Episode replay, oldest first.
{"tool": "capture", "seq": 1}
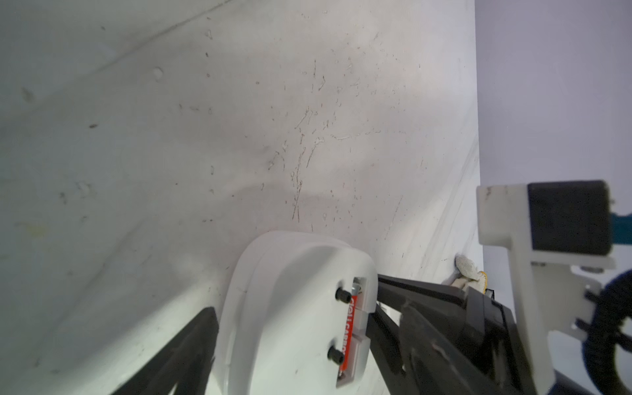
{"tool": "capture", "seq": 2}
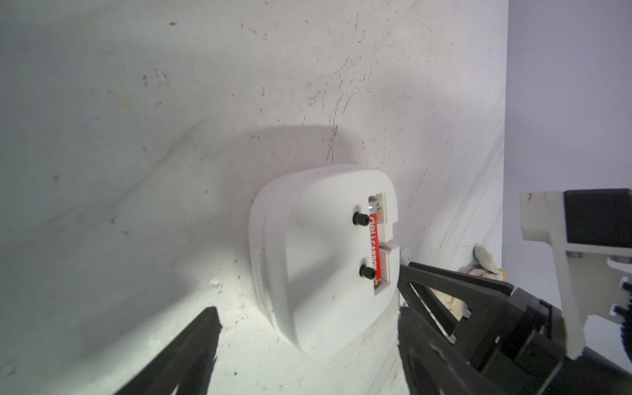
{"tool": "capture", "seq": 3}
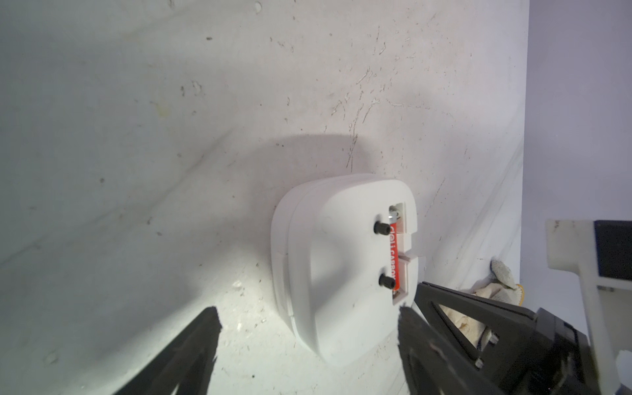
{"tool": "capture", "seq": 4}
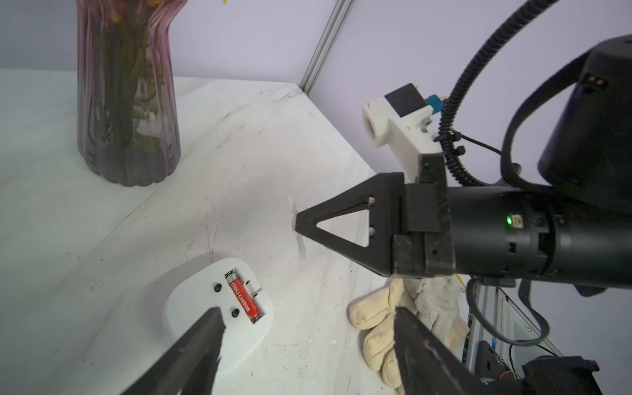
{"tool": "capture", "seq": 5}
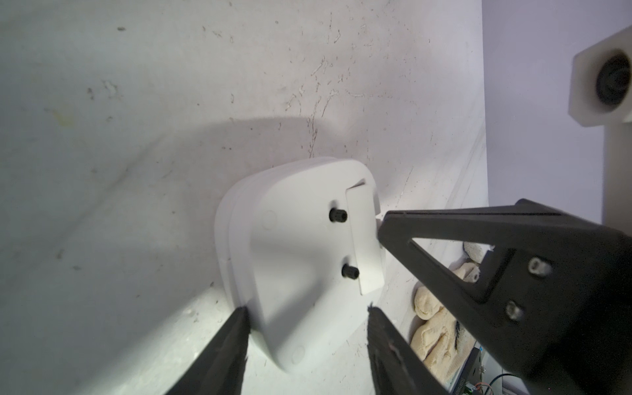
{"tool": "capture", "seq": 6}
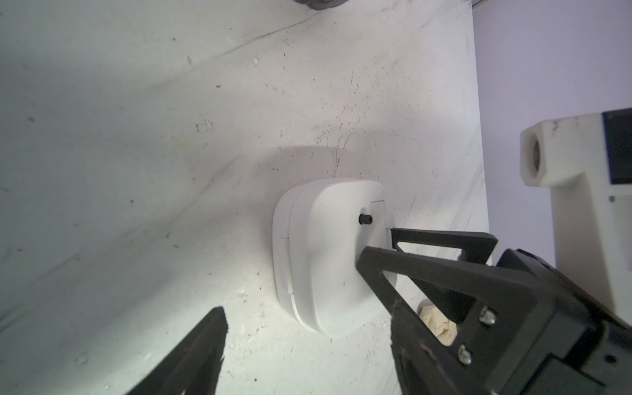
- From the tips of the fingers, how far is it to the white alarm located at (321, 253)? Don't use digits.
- Four centimetres.
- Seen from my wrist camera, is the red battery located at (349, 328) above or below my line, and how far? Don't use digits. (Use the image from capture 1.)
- Four centimetres down.
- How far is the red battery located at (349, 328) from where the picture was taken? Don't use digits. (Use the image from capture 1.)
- Thirteen centimetres.
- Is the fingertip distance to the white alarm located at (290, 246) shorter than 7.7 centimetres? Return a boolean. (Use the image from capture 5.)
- True
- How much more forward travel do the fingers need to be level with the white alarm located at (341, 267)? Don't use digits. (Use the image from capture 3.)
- Two centimetres.
